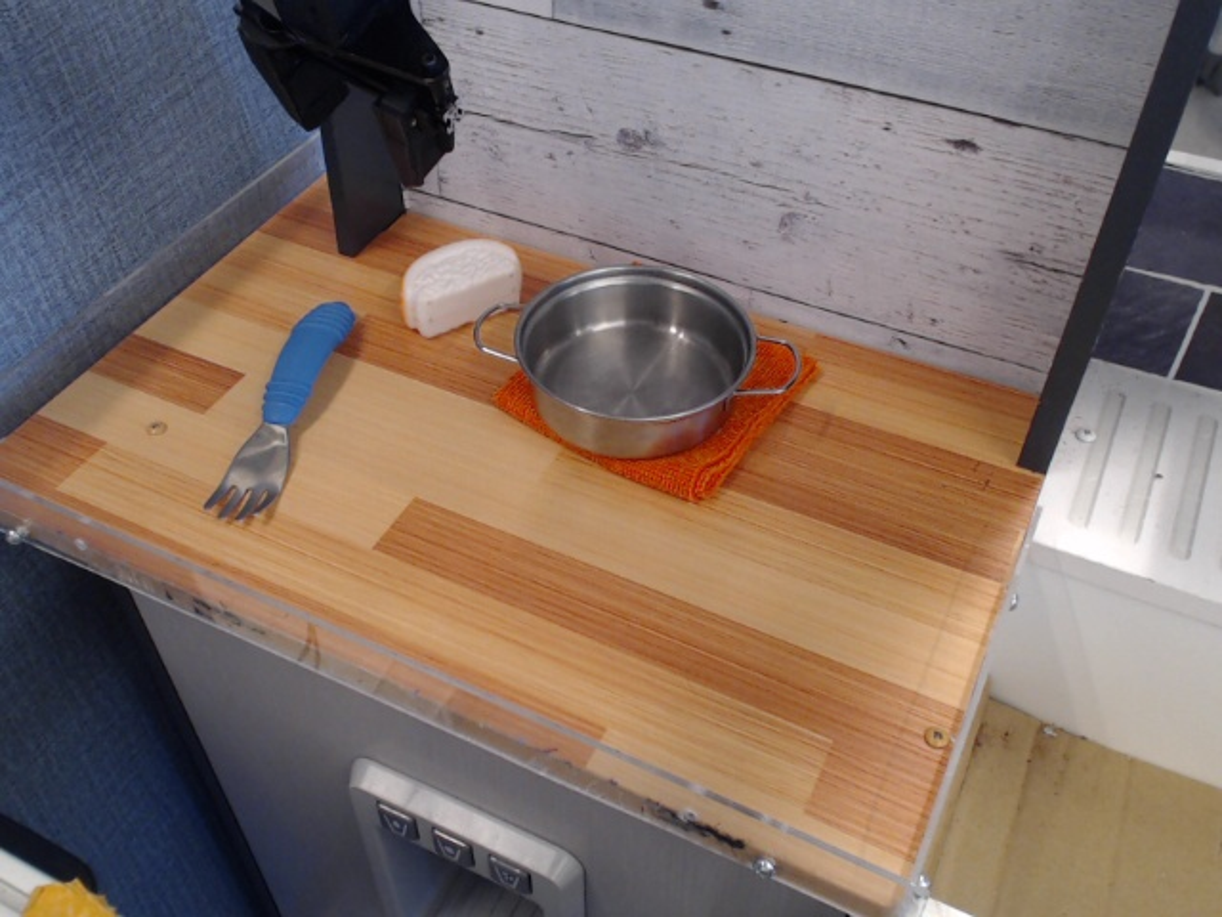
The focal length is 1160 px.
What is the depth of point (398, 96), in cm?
41.2
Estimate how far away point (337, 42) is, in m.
0.400
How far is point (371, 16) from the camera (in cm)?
40.6
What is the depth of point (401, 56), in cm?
40.0
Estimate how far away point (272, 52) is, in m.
0.433
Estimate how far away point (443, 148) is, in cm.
46.0
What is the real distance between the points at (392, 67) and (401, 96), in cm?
1.4
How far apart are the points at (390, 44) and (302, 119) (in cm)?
8.1
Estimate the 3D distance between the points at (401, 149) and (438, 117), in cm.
2.5
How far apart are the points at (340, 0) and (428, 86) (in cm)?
3.9
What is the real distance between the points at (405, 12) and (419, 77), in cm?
3.0
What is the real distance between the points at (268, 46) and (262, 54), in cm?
0.6
